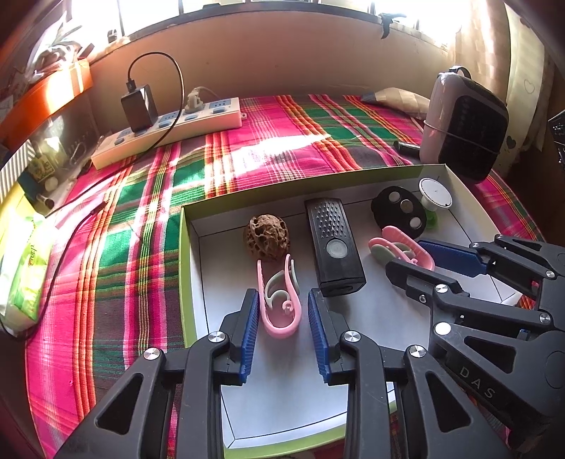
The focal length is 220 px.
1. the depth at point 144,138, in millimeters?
About 241 mm.
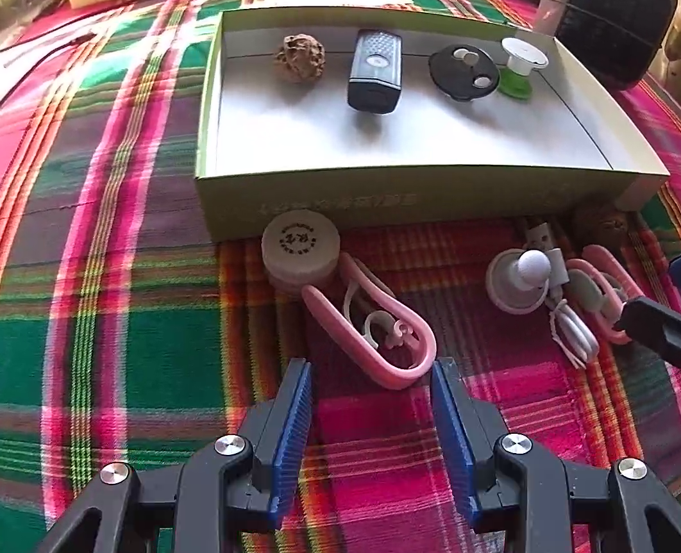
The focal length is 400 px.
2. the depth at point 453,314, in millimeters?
About 147 mm.
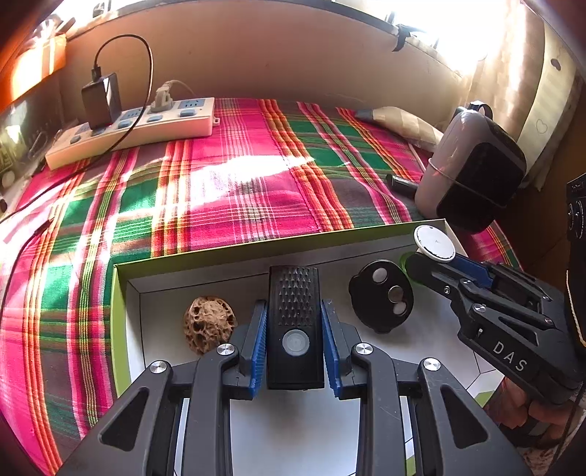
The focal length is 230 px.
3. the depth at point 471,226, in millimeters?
About 199 mm.
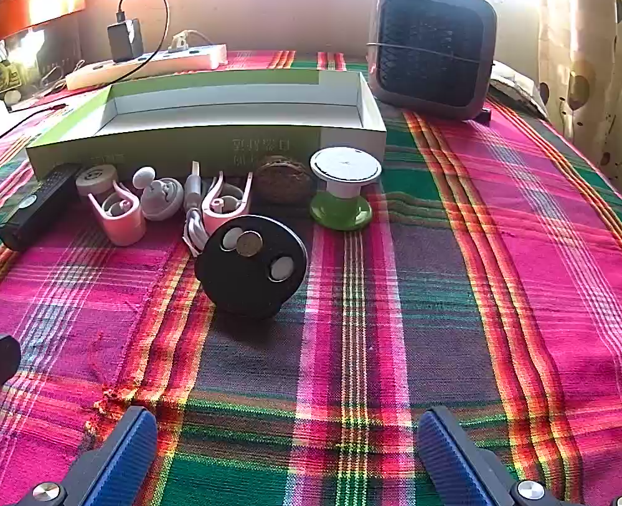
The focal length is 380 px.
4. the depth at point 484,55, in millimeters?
About 290 mm.
